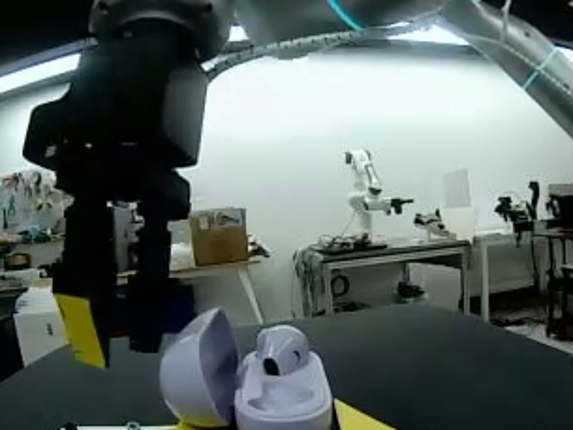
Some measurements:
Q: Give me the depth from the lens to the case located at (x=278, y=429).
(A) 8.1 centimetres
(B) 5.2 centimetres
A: (A)
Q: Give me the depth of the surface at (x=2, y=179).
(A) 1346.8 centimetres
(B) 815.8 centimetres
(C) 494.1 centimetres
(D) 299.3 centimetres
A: (D)
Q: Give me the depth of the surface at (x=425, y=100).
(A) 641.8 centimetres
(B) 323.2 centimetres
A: (B)
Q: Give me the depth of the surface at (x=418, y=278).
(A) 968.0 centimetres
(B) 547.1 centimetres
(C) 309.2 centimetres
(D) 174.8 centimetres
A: (C)
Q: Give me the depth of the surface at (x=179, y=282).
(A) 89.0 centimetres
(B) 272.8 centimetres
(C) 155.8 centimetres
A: (B)
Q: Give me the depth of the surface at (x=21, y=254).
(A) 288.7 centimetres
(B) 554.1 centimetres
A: (A)
